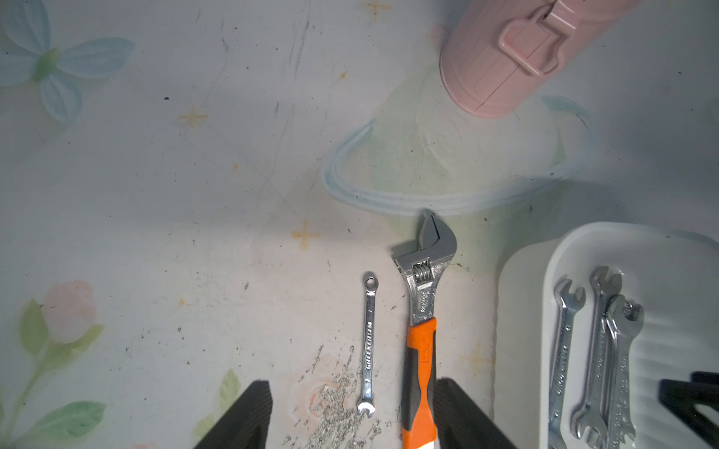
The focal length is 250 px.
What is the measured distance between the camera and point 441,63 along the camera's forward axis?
242 millimetres

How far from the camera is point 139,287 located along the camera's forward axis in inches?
8.14

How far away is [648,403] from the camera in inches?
9.41

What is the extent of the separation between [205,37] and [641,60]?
446 mm

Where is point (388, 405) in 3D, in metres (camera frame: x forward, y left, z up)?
(0.217, -0.032, -0.136)

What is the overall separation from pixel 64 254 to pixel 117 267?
0.136 ft

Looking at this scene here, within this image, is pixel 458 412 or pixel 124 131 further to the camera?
pixel 124 131

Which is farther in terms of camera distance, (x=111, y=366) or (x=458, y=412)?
(x=111, y=366)

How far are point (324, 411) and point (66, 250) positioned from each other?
245 mm

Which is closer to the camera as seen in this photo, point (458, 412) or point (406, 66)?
point (458, 412)

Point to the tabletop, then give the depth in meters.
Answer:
[194, 233], 0.214 meters

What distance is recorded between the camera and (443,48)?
243mm

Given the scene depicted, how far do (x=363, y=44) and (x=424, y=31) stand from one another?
0.063 m

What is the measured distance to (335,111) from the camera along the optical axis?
0.233m

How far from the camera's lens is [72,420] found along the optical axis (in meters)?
0.195

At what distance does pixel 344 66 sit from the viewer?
238mm

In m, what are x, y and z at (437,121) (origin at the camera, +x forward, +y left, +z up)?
(0.241, -0.082, 0.104)

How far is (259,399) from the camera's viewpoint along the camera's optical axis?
0.082 metres
